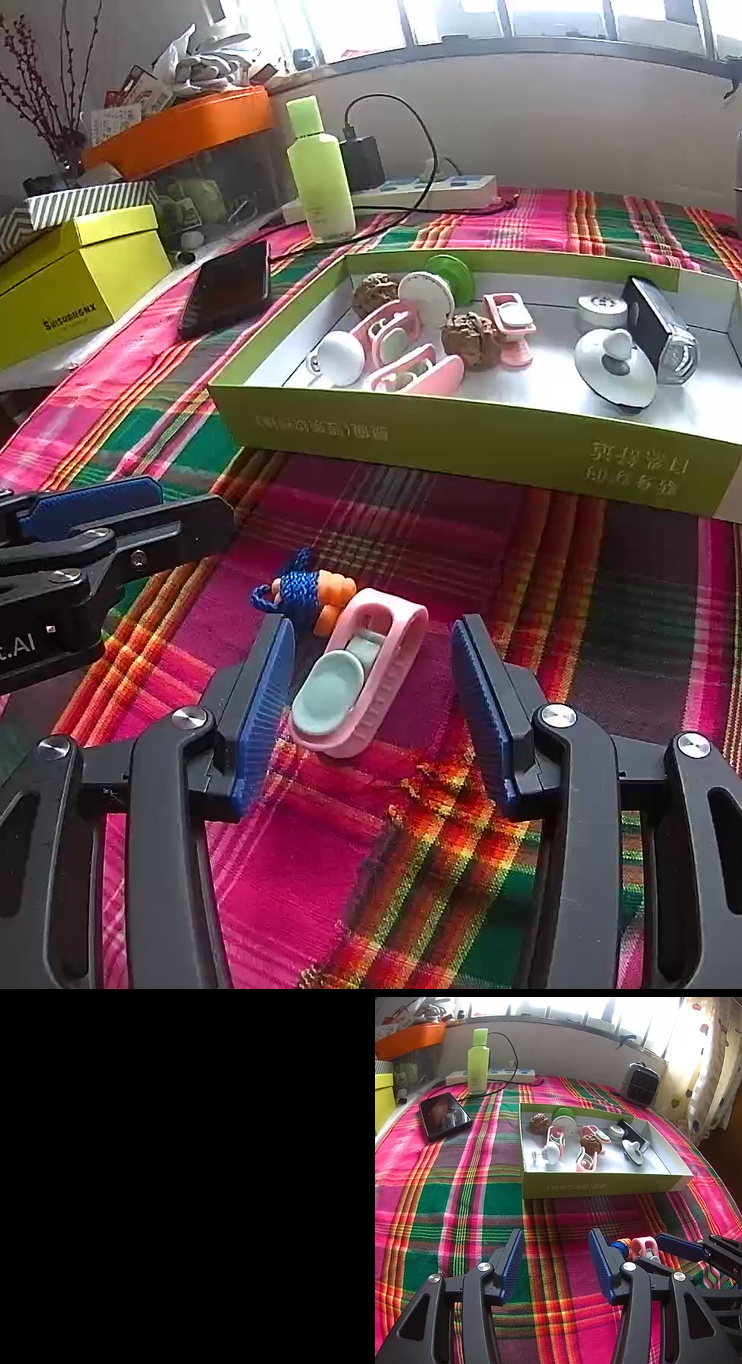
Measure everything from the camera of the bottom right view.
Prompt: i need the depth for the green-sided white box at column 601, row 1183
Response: 16.7 cm

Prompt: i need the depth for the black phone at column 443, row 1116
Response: 22.7 cm

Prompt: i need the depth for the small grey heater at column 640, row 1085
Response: 43.0 cm

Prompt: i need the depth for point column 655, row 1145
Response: 28.1 cm

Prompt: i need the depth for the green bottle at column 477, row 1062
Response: 27.2 cm

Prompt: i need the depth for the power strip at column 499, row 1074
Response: 38.1 cm

